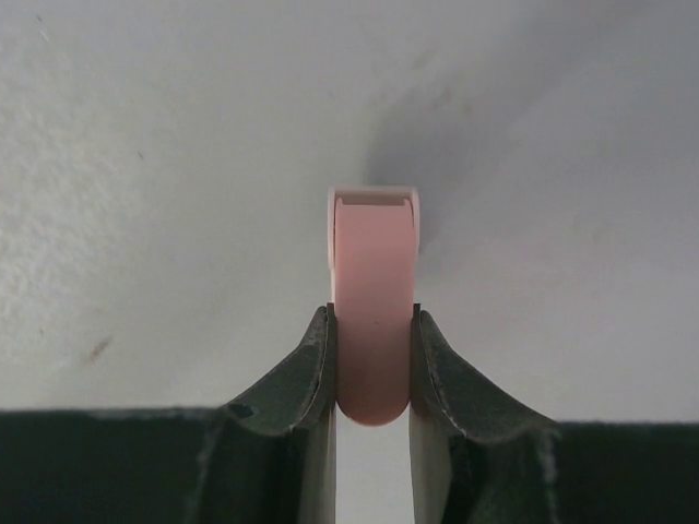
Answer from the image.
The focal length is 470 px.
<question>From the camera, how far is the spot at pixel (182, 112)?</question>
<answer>15.2 centimeters.</answer>
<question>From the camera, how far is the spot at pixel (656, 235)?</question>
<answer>18.8 centimeters.</answer>
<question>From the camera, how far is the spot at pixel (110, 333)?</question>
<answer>21.3 centimeters.</answer>
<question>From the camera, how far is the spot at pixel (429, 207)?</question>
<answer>17.7 centimeters.</answer>
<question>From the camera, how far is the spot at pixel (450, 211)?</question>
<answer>17.8 centimeters.</answer>
